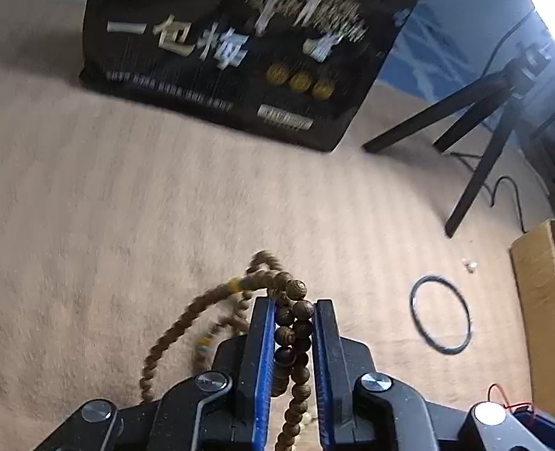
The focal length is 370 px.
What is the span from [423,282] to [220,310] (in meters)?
0.178

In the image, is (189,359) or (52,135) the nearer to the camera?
(189,359)

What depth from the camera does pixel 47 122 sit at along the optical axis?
23.3 centimetres

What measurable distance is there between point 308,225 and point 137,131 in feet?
0.490

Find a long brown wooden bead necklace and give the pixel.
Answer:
(290,348)

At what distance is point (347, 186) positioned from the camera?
0.325 metres

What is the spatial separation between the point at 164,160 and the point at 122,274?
9.5cm

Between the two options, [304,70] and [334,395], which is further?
[304,70]

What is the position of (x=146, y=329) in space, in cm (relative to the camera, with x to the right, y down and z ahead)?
(-7.4, 5.9, 19.5)

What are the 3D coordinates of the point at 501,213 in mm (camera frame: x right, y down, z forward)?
(289, -14, 421)

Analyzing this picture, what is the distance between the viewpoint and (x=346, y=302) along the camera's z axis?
258mm

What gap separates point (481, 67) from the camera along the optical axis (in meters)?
1.615

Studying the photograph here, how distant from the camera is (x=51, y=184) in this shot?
213 millimetres

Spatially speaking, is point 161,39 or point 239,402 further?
point 161,39

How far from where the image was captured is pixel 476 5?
1329 mm

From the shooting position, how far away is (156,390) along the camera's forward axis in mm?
178

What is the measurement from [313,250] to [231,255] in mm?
63

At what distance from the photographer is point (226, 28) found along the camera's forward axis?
0.251 m
